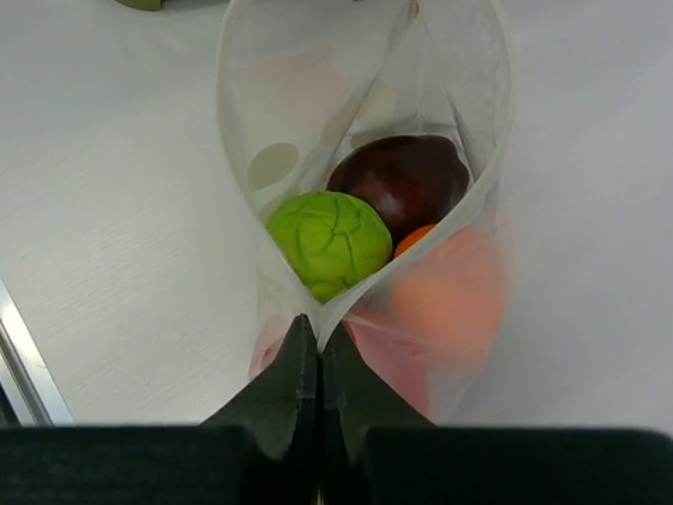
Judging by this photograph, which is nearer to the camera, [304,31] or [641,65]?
[304,31]

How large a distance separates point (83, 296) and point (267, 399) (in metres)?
0.311

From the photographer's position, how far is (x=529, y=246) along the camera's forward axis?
15.58 inches

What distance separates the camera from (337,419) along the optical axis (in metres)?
0.081

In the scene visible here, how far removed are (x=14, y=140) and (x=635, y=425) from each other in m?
0.469

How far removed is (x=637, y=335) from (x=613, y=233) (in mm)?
74

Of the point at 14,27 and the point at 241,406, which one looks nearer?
the point at 241,406

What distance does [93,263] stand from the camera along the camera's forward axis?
14.34 inches

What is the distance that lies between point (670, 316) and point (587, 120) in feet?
0.514

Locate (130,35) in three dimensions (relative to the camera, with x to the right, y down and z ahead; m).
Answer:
(-0.153, -0.161, 0.407)

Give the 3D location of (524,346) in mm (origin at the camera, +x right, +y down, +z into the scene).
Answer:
(128, 64, 378)

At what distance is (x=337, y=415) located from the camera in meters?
0.083

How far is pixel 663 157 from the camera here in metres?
0.423

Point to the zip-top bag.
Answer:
[292,82]

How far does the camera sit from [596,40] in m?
0.443

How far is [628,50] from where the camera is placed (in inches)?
17.46

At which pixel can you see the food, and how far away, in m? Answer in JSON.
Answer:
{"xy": [328, 241], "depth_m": 0.185}

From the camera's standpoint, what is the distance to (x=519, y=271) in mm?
390

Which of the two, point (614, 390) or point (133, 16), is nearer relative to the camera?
point (614, 390)
